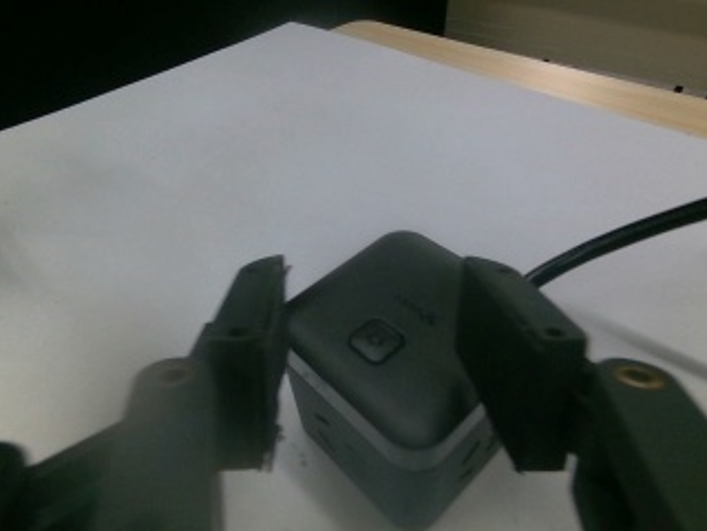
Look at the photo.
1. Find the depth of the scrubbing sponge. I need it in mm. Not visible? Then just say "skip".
skip
2. How far away does the point at (624, 279) sit from the point where this was shot in mm?
approximately 214 millimetres
3. Find a cube. Give the pixel, then the depth in mm. Not visible? Then just say "skip".
(394, 355), 125 millimetres
